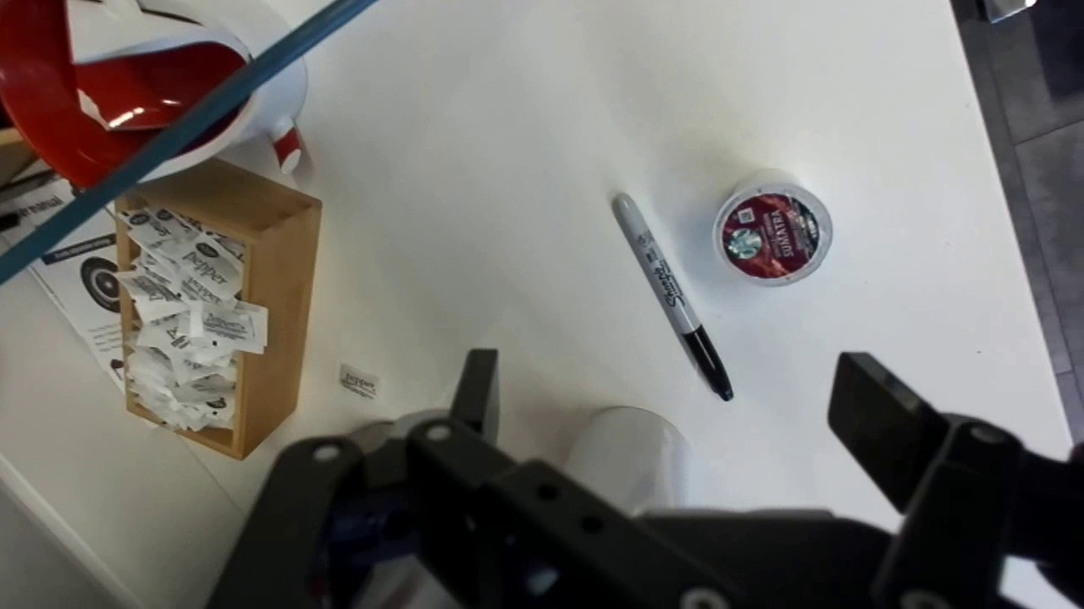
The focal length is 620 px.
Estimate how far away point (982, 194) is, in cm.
28.5
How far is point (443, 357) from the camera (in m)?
0.41
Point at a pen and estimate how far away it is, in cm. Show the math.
Location: (687, 324)
Opposite edges: (617, 196), (728, 400)
Apparent size = √((728 - 617)² + (400 - 196)²) = 232 px
Physical size ≈ 13.5 cm
Depth = focal length × physical size / apparent size = 620 × 13.5 / 232 = 36.1 cm
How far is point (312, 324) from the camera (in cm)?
43.3
